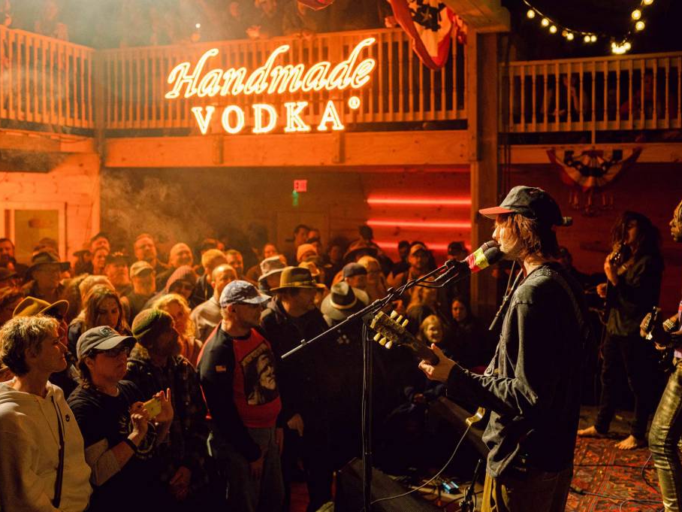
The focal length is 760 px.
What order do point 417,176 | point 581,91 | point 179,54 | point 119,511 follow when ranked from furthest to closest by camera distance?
point 417,176 > point 179,54 > point 581,91 > point 119,511

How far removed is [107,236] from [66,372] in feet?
29.6

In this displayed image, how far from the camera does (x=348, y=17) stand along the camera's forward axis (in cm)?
1266

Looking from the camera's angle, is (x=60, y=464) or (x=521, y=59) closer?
(x=60, y=464)

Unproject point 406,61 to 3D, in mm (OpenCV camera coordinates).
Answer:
(1084, -3210, 12498)

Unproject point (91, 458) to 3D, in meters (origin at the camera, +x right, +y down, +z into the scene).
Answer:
(-1.19, 0.96, 3.57)

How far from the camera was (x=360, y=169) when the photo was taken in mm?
13970

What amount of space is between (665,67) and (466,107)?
2.66m

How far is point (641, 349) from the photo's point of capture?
7421mm

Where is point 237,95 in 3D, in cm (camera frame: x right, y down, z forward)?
(-167, -258, 1218)

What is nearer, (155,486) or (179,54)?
(155,486)

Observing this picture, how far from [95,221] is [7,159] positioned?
7.34 ft

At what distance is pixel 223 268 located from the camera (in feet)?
23.3

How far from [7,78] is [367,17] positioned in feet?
18.9

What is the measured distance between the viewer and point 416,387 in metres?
7.03

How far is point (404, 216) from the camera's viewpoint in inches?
607

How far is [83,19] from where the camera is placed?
1410 cm

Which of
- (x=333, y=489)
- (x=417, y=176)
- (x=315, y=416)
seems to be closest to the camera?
(x=333, y=489)

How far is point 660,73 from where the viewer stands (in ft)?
35.9

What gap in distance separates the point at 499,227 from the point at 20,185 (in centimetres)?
1247

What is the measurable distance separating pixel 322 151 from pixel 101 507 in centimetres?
883

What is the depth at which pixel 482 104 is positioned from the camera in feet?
35.7

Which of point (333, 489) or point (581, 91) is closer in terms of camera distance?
point (333, 489)
